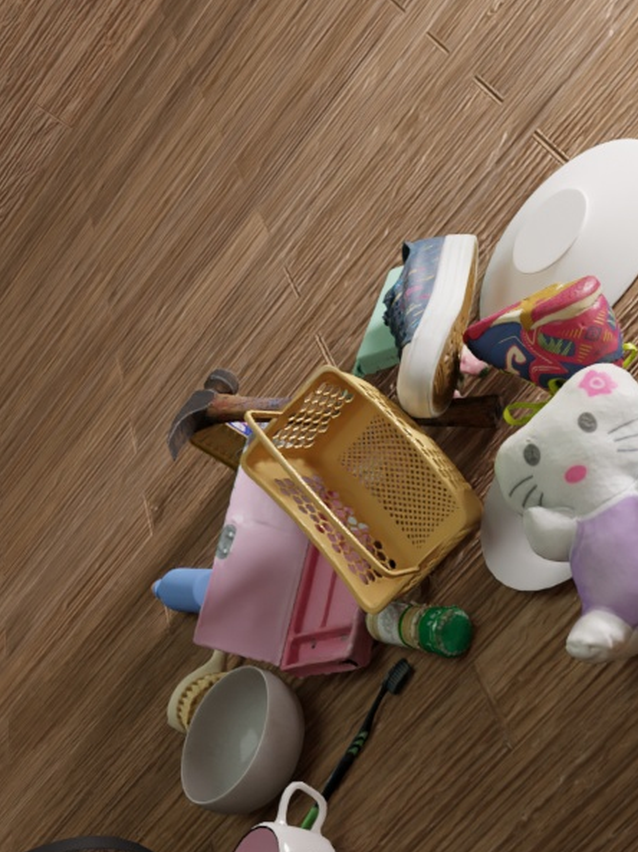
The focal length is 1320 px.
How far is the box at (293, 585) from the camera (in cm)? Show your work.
Opposite edges: (245, 472), (197, 643)
Actual size ≈ 16.6 cm
Apparent size = √((245 - 197)² + (643 - 472)²) = 178 px
Depth = focal length · actual size / apparent size = 1320 · 16.6 / 178 = 123.1 cm
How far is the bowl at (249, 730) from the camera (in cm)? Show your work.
Opposite edges: (243, 665), (243, 814)
Actual size ≈ 13.6 cm
Apparent size = 814 - 665 = 149 px
Depth = focal length · actual size / apparent size = 1320 · 13.6 / 149 = 120.5 cm
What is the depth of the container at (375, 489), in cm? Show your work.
Opposite edges: (247, 412), (405, 594)
Actual size ≈ 20.1 cm
Apparent size = √((405 - 247)² + (594 - 412)²) = 241 px
Depth = focal length · actual size / apparent size = 1320 · 20.1 / 241 = 110.1 cm
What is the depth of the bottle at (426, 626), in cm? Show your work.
Opposite edges: (366, 624), (473, 633)
Actual size ≈ 9.0 cm
Apparent size = √((473 - 366)² + (633 - 624)²) = 107 px
Depth = focal length · actual size / apparent size = 1320 · 9.0 / 107 = 111.0 cm
